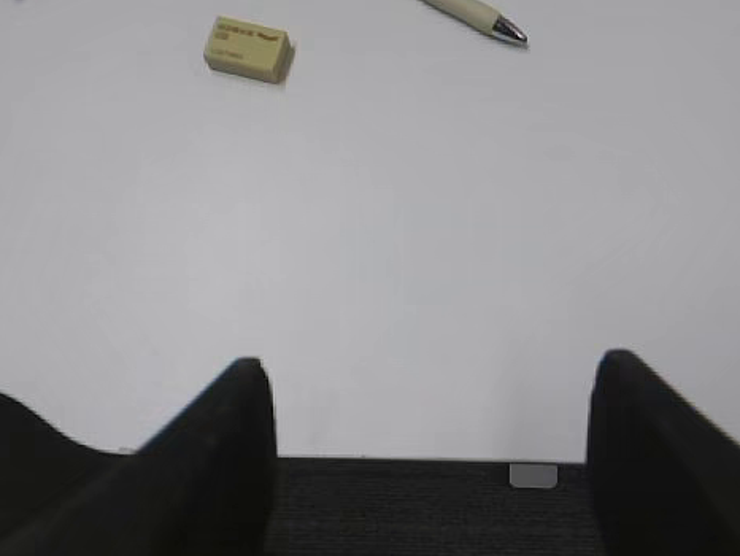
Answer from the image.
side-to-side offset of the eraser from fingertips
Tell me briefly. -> 0.077m left, roughly.
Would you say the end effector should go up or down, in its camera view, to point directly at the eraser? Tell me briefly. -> It's up.
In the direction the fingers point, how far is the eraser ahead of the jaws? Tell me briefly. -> The eraser: 0.249m.
